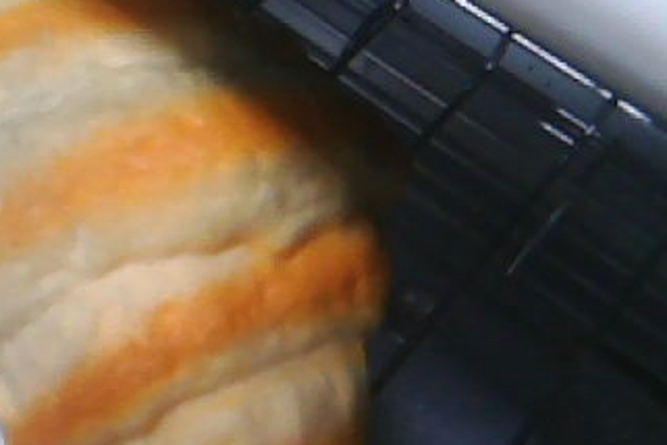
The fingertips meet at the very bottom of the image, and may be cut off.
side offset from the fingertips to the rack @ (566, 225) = Right 9.2 cm.
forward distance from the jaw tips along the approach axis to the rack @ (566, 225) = 12.7 cm.
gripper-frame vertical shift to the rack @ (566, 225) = Down 3.3 cm.
